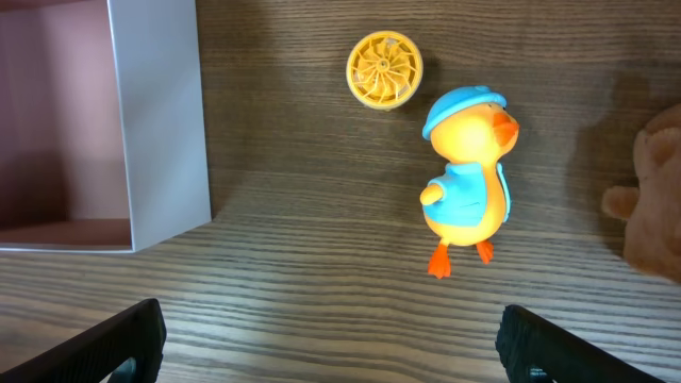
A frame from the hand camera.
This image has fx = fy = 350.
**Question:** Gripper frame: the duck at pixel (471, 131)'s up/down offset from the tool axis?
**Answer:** 0.7 inches up

